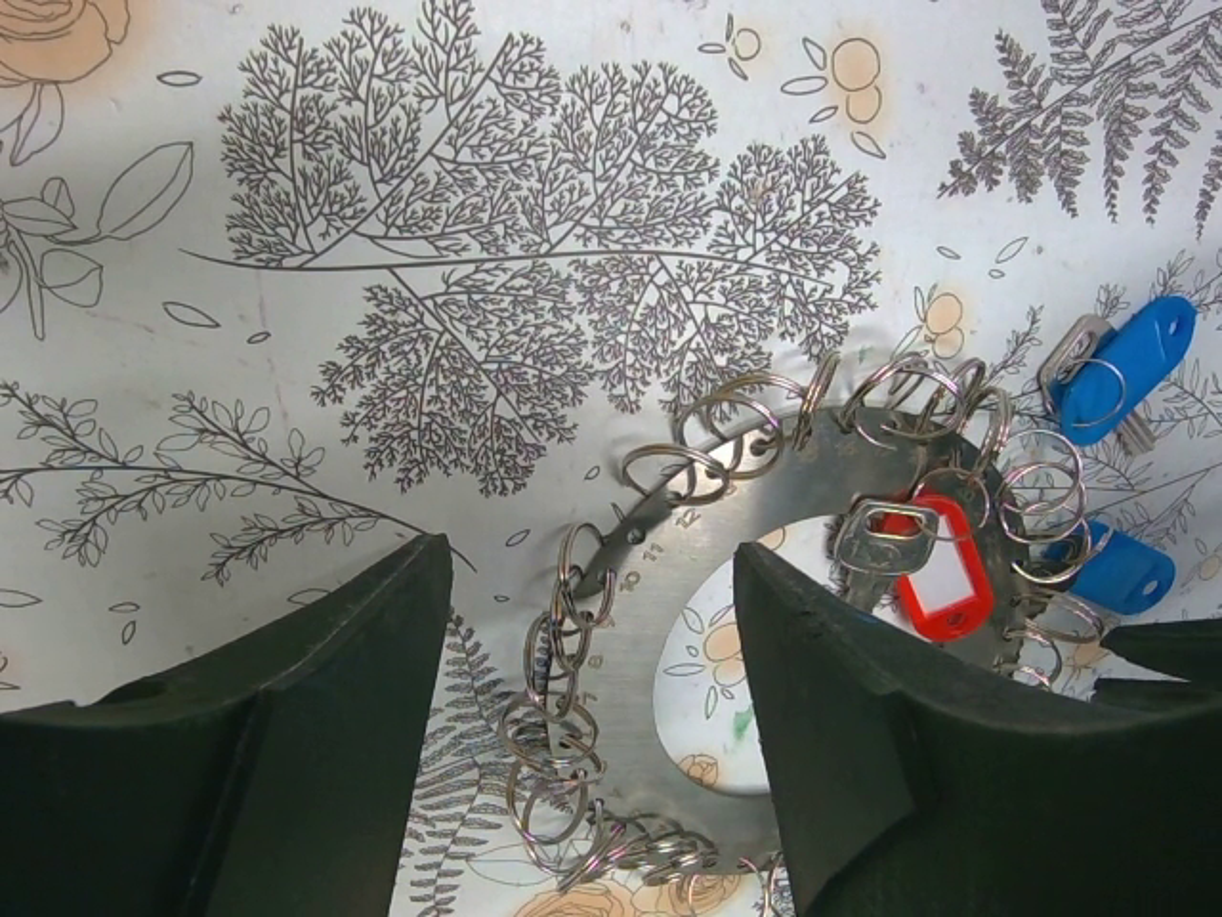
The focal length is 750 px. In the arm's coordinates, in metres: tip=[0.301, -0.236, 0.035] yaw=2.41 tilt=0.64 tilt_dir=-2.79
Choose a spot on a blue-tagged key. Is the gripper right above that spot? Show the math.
Blue-tagged key: at (1148, 348)
Spot straight below the gripper: (565, 525)
Offset right in the image: about 0.155 m
Offset up in the image: about 0.032 m
Image right, in the arm's axes = (cos(yaw), sin(yaw)) = (cos(2.41), sin(2.41)) = (-0.744, 0.668)
Image up, in the arm's axes = (-sin(yaw), cos(yaw)) = (-0.668, -0.744)
Move = offset right * image right + offset up * image up = 0.155 * (-0.744, 0.668) + 0.032 * (-0.668, -0.744) = (-0.137, 0.080) m
New position = tip + move = (0.301, -0.236) + (-0.137, 0.080) = (0.164, -0.156) m
Distance to move = sqrt((-0.137)^2 + 0.080^2) = 0.159 m
Lined up (within 0.02 m)? 0.159 >= 0.02, so no
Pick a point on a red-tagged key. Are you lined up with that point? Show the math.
Red-tagged key: at (948, 593)
Spot straight below the gripper: (565, 525)
Offset right in the image: about 0.102 m
Offset up in the image: about -0.030 m
Image right, in the arm's axes = (cos(yaw), sin(yaw)) = (cos(2.41), sin(2.41)) = (-0.744, 0.668)
Image up, in the arm's axes = (-sin(yaw), cos(yaw)) = (-0.668, -0.744)
Move = offset right * image right + offset up * image up = 0.102 * (-0.744, 0.668) + (-0.030) * (-0.668, -0.744) = (-0.056, 0.090) m
New position = tip + move = (0.301, -0.236) + (-0.056, 0.090) = (0.245, -0.146) m
Distance to move = sqrt((-0.056)^2 + 0.090^2) = 0.106 m
Lined up (within 0.02 m)? 0.106 >= 0.02, so no
